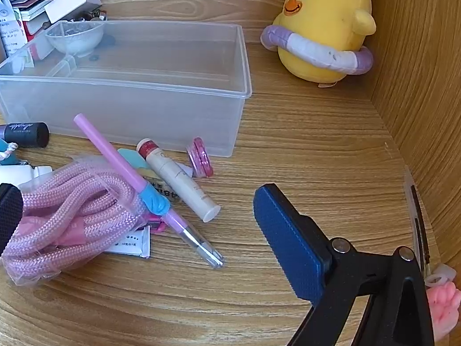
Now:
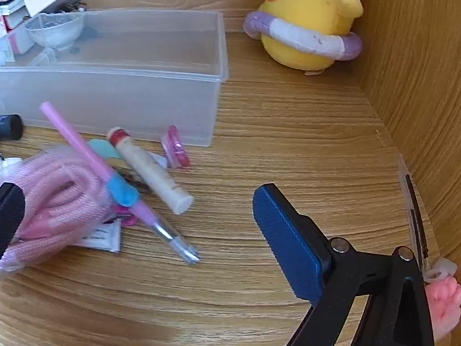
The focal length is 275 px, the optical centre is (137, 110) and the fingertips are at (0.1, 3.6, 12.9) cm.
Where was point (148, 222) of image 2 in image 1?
[177, 229]
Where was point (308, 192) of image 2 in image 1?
[321, 201]
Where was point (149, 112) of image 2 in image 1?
[174, 123]
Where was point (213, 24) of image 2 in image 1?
[233, 37]
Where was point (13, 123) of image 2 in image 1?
[39, 132]
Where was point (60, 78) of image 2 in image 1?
[86, 89]
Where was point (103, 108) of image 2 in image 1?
[128, 119]
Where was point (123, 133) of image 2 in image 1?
[153, 145]
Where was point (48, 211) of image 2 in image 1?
[83, 220]
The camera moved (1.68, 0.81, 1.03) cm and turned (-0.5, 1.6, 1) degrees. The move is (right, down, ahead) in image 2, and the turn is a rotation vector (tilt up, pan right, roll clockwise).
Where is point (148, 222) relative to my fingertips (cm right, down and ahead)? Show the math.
In image 1: (177, 229)
Lens distortion: too large to triangulate
Depth ~ 16.3 cm
Right of the camera ~ 0.7 cm
Down from the camera ~ 7.0 cm
From the fingertips = (right, down, depth) - fingertips = (0.7, 7.0, 16.3) - (0.1, 3.6, 12.9) = (0.6, 3.4, 3.4) cm
Between the fingers? no
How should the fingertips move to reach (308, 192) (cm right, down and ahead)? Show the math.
In image 1: (321, 201)
Lens distortion: too large to triangulate
Depth ~ 17.9 cm
Right of the camera ~ 13.4 cm
Down from the camera ~ 6.5 cm
From the fingertips = (right, down, depth) - fingertips = (13.4, 6.5, 17.9) - (0.1, 3.6, 12.9) = (13.3, 2.9, 5.0) cm
Between the fingers? no
